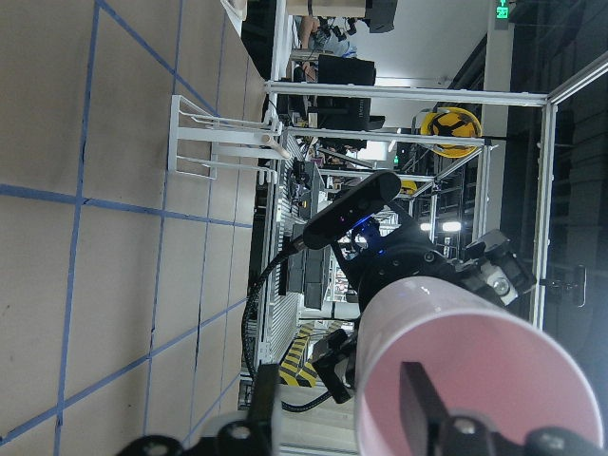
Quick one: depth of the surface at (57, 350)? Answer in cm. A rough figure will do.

approximately 49 centimeters

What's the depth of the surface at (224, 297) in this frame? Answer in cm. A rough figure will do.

approximately 118 centimeters

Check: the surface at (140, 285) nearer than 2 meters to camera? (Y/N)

Y

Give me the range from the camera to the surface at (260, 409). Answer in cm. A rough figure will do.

approximately 12 centimeters

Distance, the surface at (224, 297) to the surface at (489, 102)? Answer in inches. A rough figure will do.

approximately 42 inches

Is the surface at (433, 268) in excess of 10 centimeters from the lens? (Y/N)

Y

